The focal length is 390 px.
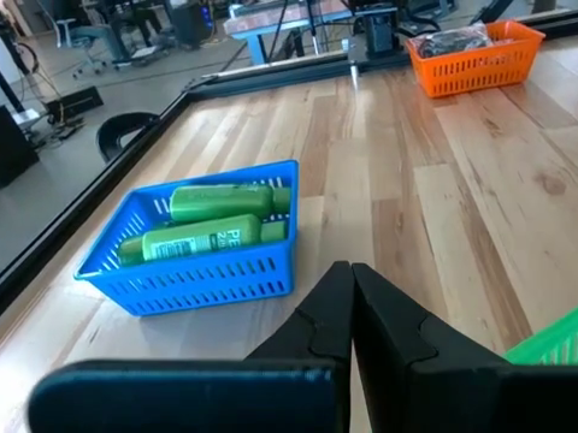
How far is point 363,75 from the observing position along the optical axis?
0.670 m

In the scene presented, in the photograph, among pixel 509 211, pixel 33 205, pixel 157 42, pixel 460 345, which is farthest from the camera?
pixel 157 42

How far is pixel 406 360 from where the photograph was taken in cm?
5.9

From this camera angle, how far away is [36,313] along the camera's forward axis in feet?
1.134

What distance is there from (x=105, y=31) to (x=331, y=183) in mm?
5724

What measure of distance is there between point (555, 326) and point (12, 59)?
16.449 ft

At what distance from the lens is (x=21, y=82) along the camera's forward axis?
161.41 inches

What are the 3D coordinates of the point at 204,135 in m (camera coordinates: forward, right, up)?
(0.609, -0.129, 0.125)

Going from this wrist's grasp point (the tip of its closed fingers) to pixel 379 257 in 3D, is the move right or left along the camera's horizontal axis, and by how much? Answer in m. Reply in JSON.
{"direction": "right", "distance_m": 0.052}

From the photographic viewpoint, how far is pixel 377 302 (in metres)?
0.078

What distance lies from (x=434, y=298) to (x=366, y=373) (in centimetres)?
18.8

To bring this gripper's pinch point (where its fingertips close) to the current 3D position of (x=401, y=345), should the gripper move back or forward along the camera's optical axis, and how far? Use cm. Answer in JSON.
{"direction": "back", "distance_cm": 4.6}

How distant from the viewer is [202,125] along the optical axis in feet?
2.126

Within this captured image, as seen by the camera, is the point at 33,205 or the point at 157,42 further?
the point at 157,42

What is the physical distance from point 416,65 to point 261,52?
1.360 m

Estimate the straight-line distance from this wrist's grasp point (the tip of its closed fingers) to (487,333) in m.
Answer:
0.159

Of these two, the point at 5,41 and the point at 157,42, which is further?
the point at 157,42

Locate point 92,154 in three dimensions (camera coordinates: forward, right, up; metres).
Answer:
(3.290, -1.599, 0.506)

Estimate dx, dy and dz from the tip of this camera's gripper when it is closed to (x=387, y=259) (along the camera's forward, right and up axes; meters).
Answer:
(0.185, 0.057, -0.013)

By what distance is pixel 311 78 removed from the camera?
0.710m

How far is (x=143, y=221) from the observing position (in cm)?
35.4

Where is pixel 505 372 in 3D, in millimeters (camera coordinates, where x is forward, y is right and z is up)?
(34, 20, -14)

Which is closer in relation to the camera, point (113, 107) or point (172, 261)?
point (172, 261)

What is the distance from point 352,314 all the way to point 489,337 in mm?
185

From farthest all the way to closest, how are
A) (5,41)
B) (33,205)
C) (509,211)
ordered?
(5,41) > (33,205) > (509,211)

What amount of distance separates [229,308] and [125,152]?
377 mm

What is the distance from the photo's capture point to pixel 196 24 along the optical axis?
531.3 cm
